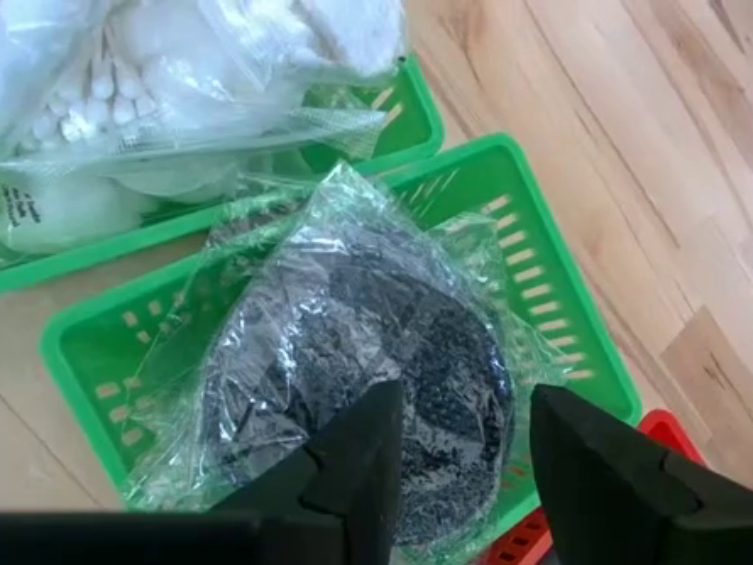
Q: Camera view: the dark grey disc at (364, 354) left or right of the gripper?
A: Left
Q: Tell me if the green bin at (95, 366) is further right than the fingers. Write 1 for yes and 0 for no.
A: 0
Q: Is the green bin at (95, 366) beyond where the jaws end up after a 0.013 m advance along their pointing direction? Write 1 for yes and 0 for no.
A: 1
